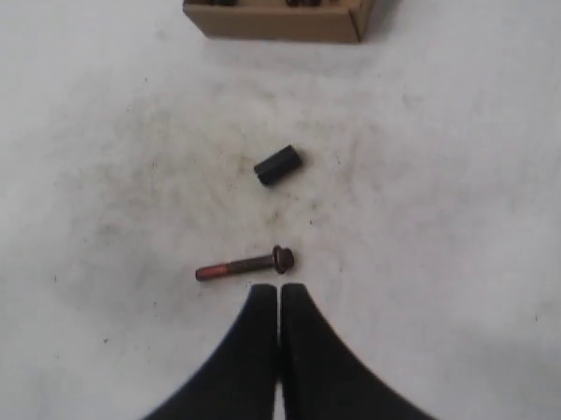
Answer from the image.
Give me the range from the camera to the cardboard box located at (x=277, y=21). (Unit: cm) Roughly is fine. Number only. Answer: 36
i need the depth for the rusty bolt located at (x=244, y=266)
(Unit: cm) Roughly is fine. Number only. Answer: 32
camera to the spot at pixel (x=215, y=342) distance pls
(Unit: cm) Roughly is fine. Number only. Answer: 32
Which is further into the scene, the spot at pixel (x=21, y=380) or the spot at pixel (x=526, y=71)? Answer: spot at pixel (x=21, y=380)
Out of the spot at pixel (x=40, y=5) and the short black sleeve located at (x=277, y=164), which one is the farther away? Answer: spot at pixel (x=40, y=5)
